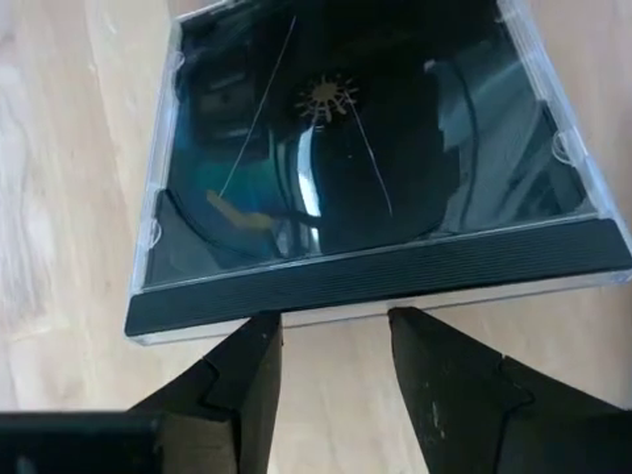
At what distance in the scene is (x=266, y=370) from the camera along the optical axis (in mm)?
78

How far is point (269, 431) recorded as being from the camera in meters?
0.085

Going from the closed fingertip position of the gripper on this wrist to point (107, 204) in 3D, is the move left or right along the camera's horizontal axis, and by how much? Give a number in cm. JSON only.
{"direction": "left", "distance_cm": 11.3}

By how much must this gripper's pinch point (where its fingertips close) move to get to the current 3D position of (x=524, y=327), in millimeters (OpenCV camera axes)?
(74, 14, 55)

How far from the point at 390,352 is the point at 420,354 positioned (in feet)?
0.303

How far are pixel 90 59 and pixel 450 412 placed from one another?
245 millimetres

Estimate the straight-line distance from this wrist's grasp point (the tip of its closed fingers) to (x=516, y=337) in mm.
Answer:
92

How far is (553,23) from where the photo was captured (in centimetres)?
17.0

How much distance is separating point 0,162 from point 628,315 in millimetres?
314

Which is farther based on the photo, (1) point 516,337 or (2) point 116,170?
(2) point 116,170

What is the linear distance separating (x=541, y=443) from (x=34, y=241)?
0.833ft

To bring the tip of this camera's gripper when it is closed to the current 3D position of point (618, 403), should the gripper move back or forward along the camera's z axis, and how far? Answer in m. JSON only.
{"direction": "forward", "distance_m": 0.045}

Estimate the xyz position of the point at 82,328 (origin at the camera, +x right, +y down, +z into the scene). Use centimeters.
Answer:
(-12.2, 4.8, 21.5)

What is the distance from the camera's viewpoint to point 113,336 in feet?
0.689

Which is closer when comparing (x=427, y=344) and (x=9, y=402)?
(x=427, y=344)

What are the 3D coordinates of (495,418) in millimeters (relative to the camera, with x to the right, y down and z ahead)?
(26, 26, 62)

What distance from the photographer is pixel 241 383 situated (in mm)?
65

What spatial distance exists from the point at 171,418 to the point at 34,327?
23.7 cm

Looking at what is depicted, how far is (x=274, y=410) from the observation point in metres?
0.089

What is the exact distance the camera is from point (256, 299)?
5.10 inches

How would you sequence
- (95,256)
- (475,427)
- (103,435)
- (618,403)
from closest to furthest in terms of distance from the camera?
1. (103,435)
2. (475,427)
3. (618,403)
4. (95,256)

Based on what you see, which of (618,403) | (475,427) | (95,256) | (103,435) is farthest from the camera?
(95,256)

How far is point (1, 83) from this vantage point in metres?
0.240

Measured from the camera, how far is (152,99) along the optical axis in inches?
8.40

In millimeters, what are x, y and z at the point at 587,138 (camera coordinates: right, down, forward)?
(102, -37, 164)

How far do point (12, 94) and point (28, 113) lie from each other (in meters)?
0.018

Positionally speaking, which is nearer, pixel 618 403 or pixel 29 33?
pixel 618 403
